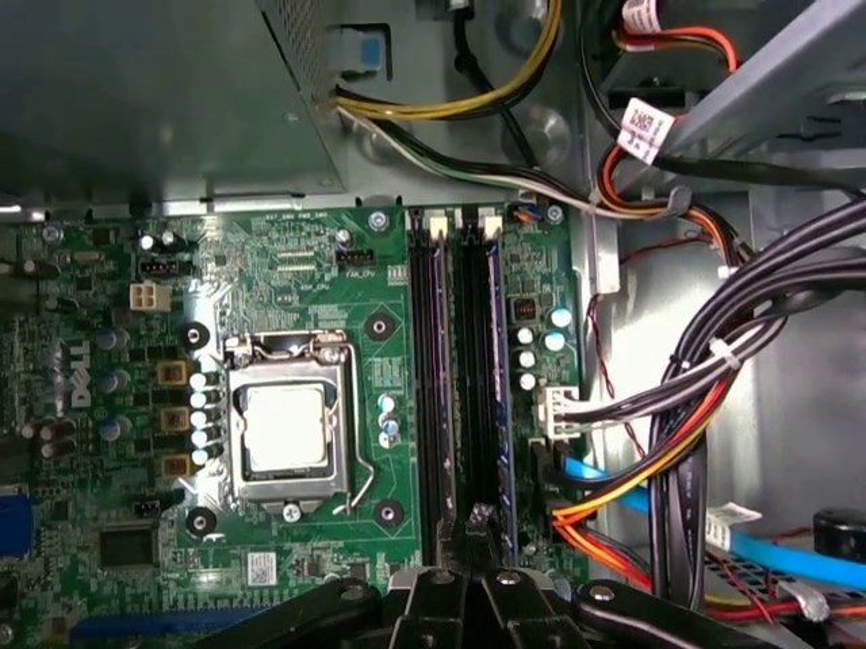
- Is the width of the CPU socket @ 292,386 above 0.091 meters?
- no
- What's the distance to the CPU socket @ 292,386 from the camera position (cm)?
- 21.2 centimeters
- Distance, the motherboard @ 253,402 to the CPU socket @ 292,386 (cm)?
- 1.7 centimeters
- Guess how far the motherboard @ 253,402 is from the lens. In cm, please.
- 21.0 centimeters
